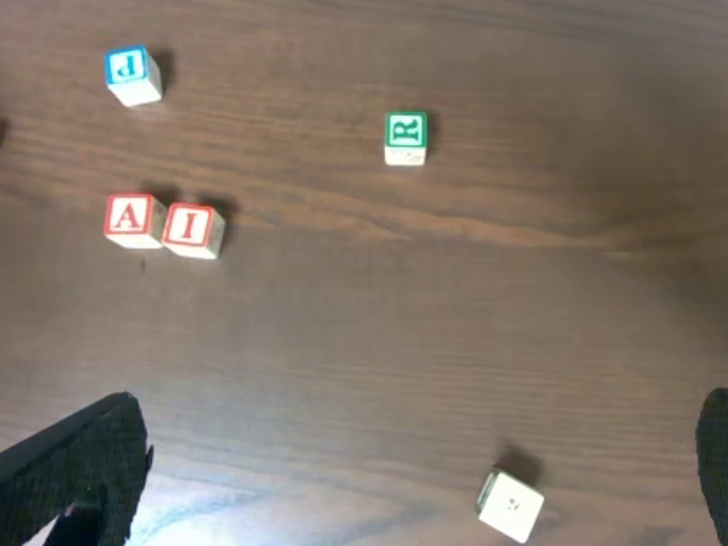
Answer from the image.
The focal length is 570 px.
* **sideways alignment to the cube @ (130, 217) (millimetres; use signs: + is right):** -196
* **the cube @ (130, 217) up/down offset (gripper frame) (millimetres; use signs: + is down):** 84
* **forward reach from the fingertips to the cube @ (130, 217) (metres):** 0.284
